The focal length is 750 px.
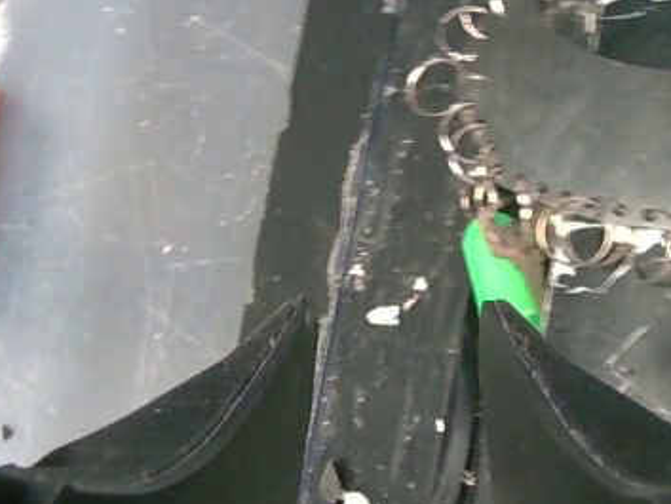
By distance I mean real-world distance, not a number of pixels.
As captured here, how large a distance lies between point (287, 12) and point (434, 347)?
18.0 cm

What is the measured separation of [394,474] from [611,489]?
23.7cm

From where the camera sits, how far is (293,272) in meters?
0.331

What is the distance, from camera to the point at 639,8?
0.761ft

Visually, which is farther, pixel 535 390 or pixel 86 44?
pixel 86 44

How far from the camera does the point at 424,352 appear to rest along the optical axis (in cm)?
28.1

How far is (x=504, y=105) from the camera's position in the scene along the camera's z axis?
0.859 ft

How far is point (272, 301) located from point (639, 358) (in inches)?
6.65

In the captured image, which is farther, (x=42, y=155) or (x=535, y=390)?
(x=42, y=155)

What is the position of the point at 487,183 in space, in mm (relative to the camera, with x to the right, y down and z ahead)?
(54, -24, 259)

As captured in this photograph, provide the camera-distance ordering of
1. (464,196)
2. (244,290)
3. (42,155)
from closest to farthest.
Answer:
(464,196)
(244,290)
(42,155)

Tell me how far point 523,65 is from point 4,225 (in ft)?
1.387

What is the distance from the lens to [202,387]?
0.329 feet

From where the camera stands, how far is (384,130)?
30.6 centimetres

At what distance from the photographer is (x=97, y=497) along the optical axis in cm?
4.6

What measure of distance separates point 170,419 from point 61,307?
1.364 ft

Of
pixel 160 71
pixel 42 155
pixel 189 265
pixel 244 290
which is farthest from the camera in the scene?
pixel 42 155

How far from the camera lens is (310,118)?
336 mm

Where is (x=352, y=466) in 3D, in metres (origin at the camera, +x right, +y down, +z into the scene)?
(0.007, 0.084, 0.299)

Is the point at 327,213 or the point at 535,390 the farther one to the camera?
the point at 327,213

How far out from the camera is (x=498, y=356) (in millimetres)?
117

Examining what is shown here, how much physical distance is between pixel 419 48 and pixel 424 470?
165mm

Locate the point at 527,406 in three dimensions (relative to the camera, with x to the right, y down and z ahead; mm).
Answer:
(24, 19, 91)
